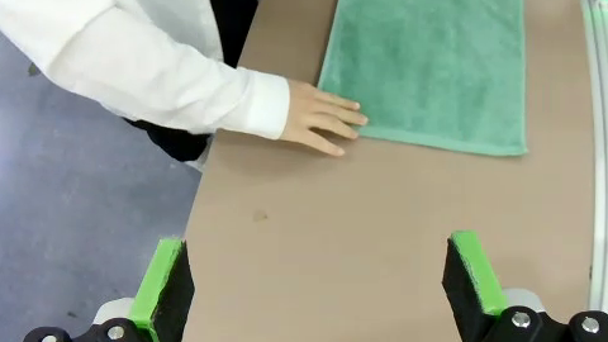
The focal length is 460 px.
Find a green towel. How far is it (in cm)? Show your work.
Location: (427, 43)
Edge pixels: (329, 41), (524, 72)
Size in the image = sqrt((524 - 329)^2 + (72 - 41)^2) = 197 px
Actual size ≈ 33.3 cm
Distance from the camera = focal length * actual size / size in the image = 460 * 33.3 / 197 = 77.8 cm
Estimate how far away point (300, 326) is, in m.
0.578
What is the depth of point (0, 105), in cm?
177.2
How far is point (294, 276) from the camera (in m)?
0.605
